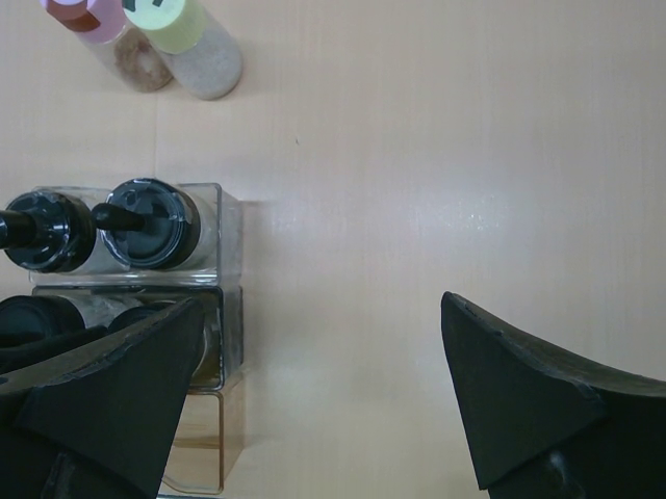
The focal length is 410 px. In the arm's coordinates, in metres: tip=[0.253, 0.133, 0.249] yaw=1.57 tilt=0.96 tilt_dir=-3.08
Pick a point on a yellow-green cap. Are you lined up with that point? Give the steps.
Yellow-green cap: at (172, 23)
Going straight down, the gripper lands at: (352, 295)
Error right in the picture: about -0.115 m
Error up in the picture: about 0.189 m
Picture right, in the arm's axes = (cos(yaw), sin(yaw)) = (cos(1.57), sin(1.57)) = (0.001, 1.000)
Picture up, in the arm's axes = (-sin(yaw), cos(yaw)) = (-1.000, 0.001)
Move = error right * picture right + error up * picture up = -0.115 * (0.001, 1.000) + 0.189 * (-1.000, 0.001) = (-0.189, -0.115) m
Target = tip + move = (0.253, 0.133) + (-0.189, -0.115) = (0.064, 0.018) m
Distance to move = sqrt((-0.189)^2 + (-0.115)^2) = 0.221 m
Lined up (within 0.02 m)? 0.221 >= 0.02, so no
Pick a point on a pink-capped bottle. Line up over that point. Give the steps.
Pink-capped bottle: at (98, 21)
Going straight down, the gripper lands at: (352, 295)
Error right in the picture: about -0.175 m
Error up in the picture: about 0.201 m
Picture right, in the arm's axes = (cos(yaw), sin(yaw)) = (cos(1.57), sin(1.57)) = (0.001, 1.000)
Picture up, in the arm's axes = (-sin(yaw), cos(yaw)) = (-1.000, 0.001)
Move = error right * picture right + error up * picture up = -0.175 * (0.001, 1.000) + 0.201 * (-1.000, 0.001) = (-0.201, -0.175) m
Target = tip + move = (0.253, 0.133) + (-0.201, -0.175) = (0.052, -0.042) m
Distance to move = sqrt((-0.201)^2 + (-0.175)^2) = 0.267 m
Lined up already (within 0.02 m)? 0.267 >= 0.02, so no
